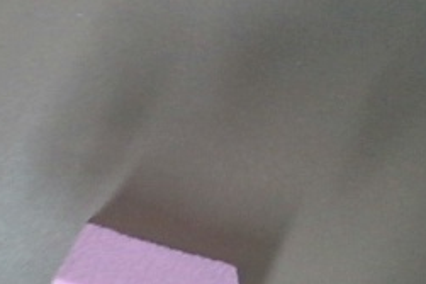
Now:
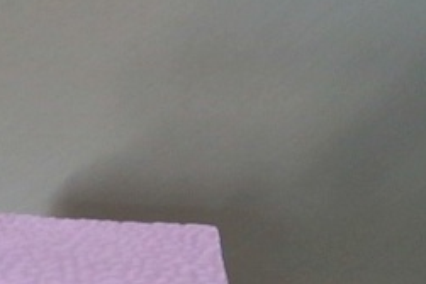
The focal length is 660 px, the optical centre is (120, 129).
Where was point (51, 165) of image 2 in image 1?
[124, 44]
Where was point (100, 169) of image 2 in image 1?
[166, 35]
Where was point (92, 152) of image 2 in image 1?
[155, 23]
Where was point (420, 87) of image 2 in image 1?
out of view
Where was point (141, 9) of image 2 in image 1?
out of view
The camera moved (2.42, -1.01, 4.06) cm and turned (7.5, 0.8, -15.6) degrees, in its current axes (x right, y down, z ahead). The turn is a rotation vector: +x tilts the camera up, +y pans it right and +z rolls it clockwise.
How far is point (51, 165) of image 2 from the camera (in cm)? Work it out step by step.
In image 1: (124, 44)
Lens distortion: small
With the camera's turn undone = (124, 44) rotated by (-7.5, -0.8, 15.6) degrees = (126, 133)
Parallax in x = 126 − 51 = 75 px
Pixels from centre = 126 − 120 = 6 px
Depth = (focal length × move right − pixels from centre × move ahead) ÷ parallax = (660 × 2.42 − 6 × 4.06) ÷ 75 = (1597.2 − 24.36) ÷ 75 = 1572.84 ÷ 75 = 21.0 cm
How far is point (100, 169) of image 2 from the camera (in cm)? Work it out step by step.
In image 1: (166, 35)
Lens distortion: small
With the camera's turn undone = (166, 35) rotated by (-7.5, -0.8, 15.6) degrees = (168, 135)
Parallax in x = 168 − 100 = 68 px
Pixels from centre = 168 − 120 = 48 px
Depth = (focal length × move right − pixels from centre × move ahead) ÷ parallax = (660 × 2.42 − 48 × 4.06) ÷ 68 = (1597.2 − 194.88) ÷ 68 = 1402.32 ÷ 68 = 20.6 cm
